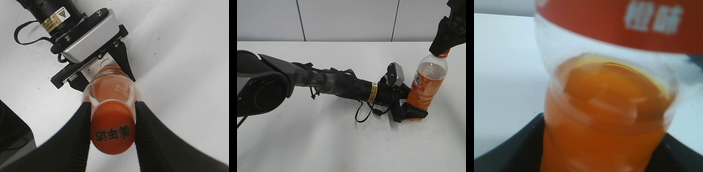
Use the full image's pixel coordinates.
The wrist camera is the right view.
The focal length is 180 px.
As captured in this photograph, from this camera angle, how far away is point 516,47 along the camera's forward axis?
0.27m

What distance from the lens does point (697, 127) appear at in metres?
0.18

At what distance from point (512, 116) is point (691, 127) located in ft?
0.59

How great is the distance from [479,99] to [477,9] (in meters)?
0.21

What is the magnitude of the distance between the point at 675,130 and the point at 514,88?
0.18 metres

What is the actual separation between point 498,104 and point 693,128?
0.20 meters

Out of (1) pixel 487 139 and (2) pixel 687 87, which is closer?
(1) pixel 487 139

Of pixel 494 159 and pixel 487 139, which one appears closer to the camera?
pixel 494 159

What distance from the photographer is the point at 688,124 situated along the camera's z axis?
186mm

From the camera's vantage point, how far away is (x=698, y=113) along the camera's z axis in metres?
0.20

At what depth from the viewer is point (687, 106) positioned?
20.8 centimetres

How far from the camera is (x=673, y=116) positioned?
0.19 m

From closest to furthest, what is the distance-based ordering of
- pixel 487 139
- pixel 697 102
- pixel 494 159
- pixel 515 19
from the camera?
pixel 494 159
pixel 487 139
pixel 697 102
pixel 515 19

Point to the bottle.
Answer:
(606, 107)

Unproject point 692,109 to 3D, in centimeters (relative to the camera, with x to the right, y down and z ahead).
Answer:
(12.0, 3.3, 20.5)

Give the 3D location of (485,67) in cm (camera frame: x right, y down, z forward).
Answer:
(-13.3, -1.6, 22.9)

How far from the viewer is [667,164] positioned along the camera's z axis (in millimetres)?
72

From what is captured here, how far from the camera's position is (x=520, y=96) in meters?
0.20
